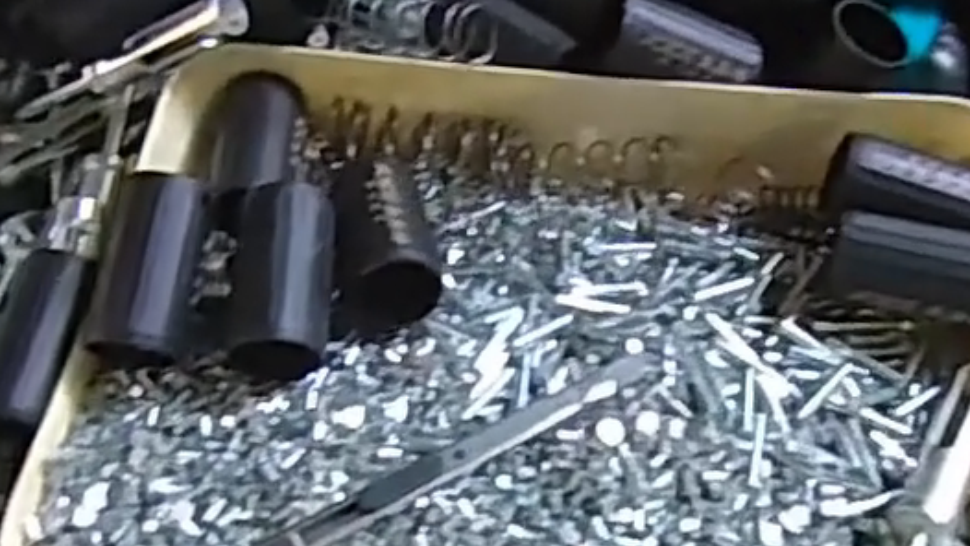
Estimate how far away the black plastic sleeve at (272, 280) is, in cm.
39.8
